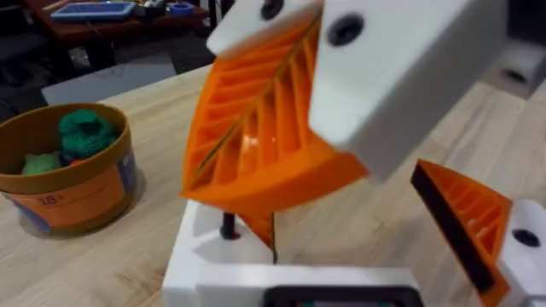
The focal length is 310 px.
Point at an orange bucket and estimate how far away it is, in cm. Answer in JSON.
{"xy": [78, 192], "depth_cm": 30.4}
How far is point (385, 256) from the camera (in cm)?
34.1
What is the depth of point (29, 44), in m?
2.05
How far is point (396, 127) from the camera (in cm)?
9.3
